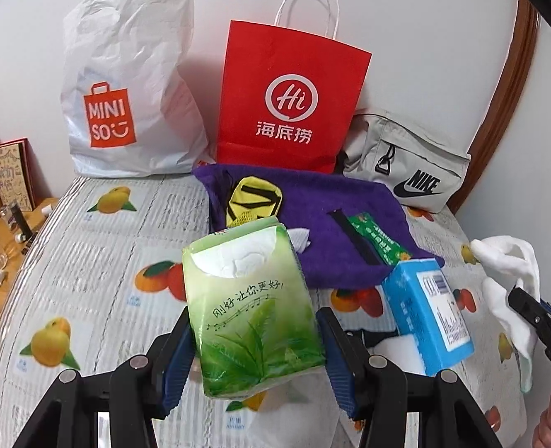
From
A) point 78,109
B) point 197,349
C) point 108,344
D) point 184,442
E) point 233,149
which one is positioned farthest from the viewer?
point 233,149

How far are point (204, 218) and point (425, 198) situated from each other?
1.558 feet

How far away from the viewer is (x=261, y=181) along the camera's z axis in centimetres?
39.0

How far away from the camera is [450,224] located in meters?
0.554

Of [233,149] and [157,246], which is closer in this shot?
[157,246]

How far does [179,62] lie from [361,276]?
38.4 centimetres

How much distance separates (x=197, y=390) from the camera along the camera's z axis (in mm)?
200

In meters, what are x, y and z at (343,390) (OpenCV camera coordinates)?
(0.024, 0.055, 0.070)

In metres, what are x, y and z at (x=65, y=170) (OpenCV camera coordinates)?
(-0.564, -0.164, 0.508)

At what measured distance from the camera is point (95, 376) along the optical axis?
0.059m

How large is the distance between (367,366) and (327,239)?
31.9cm

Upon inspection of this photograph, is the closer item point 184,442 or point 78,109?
point 184,442

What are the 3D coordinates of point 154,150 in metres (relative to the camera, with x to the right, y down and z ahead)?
(-0.183, -0.117, 0.351)

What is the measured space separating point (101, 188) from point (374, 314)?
1.549 feet

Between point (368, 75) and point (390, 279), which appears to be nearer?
point (390, 279)

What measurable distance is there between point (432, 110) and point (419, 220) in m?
0.302

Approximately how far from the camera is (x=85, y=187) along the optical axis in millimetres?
354

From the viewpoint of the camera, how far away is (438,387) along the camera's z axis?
0.056m

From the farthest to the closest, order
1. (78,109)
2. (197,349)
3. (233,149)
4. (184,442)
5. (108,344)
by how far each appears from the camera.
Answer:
(233,149) > (78,109) > (108,344) > (184,442) > (197,349)

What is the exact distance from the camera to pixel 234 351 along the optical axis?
3.57 inches

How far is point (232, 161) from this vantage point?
465 millimetres

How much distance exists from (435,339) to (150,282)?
1.147 feet

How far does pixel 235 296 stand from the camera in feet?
0.329
